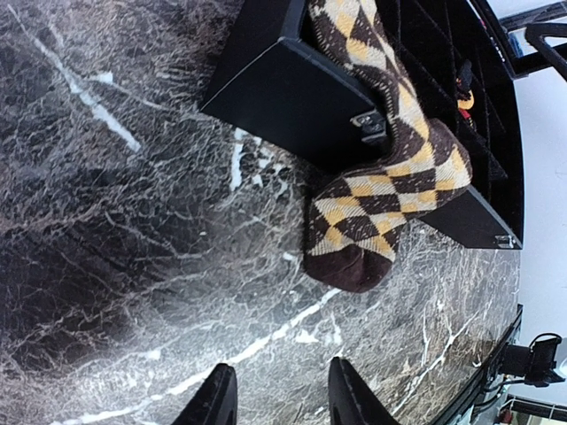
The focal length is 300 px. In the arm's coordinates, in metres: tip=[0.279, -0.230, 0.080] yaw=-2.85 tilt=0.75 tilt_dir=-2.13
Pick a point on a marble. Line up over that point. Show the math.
Marble: pixel (152, 217)
Spot straight below the gripper: (205, 323)
Offset right in the image ≈ -0.025 m
Offset up in the image ≈ 0.056 m
Image right, in the arm's axes = (cos(yaw), sin(yaw)) = (cos(-2.85), sin(-2.85)) = (-0.958, -0.287)
Image up, in the arm's axes = (-sin(yaw), cos(yaw)) = (0.287, -0.958)
Move = offset right * image right + offset up * image up = -0.025 * (-0.958, -0.287) + 0.056 * (0.287, -0.958) = (0.040, -0.046) m
Target = tip + move = (0.279, -0.230) + (0.040, -0.046) = (0.319, -0.276) m
Length of the move = sqrt(0.040^2 + (-0.046)^2) = 0.061 m
Lined up to begin with (within 0.02 m)? 0.061 >= 0.02, so no
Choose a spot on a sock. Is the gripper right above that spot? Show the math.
Sock: pixel (359, 214)
Spot straight below the gripper: (205, 323)
Offset right in the image ≈ 0.097 m
Offset up in the image ≈ 0.056 m
Image right, in the arm's axes = (cos(yaw), sin(yaw)) = (cos(-2.85), sin(-2.85)) = (-0.958, -0.287)
Image up, in the arm's axes = (-sin(yaw), cos(yaw)) = (0.287, -0.958)
Move = offset right * image right + offset up * image up = 0.097 * (-0.958, -0.287) + 0.056 * (0.287, -0.958) = (-0.077, -0.081) m
Target = tip + move = (0.279, -0.230) + (-0.077, -0.081) = (0.202, -0.311) m
Length of the move = sqrt((-0.077)^2 + (-0.081)^2) = 0.112 m
Lined up (within 0.02 m)? 0.112 >= 0.02, so no
